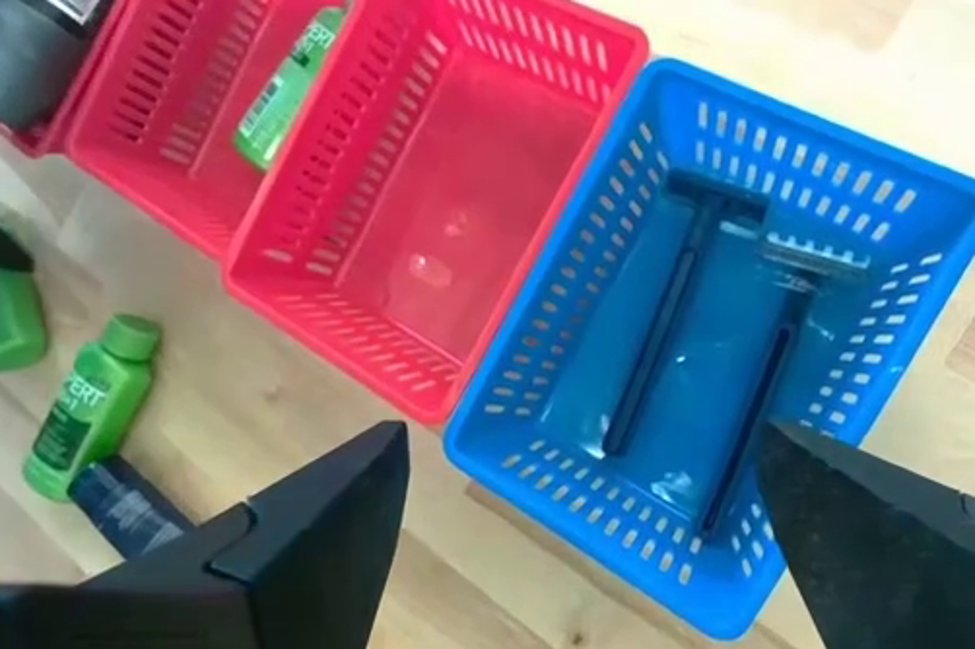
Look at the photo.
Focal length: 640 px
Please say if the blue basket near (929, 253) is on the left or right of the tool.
Pretty sure it's right.
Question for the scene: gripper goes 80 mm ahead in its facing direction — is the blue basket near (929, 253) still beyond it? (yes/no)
yes
